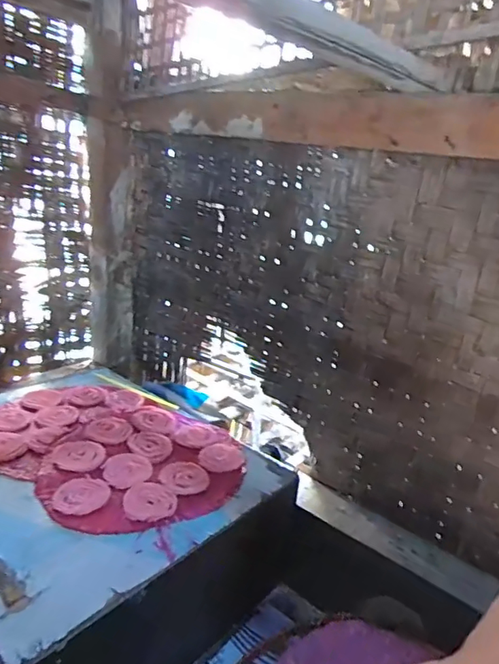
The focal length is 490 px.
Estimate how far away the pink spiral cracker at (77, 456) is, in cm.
83.5
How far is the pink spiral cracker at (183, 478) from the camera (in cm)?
82.0
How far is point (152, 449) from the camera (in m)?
0.89
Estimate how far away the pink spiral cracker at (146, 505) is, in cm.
75.7
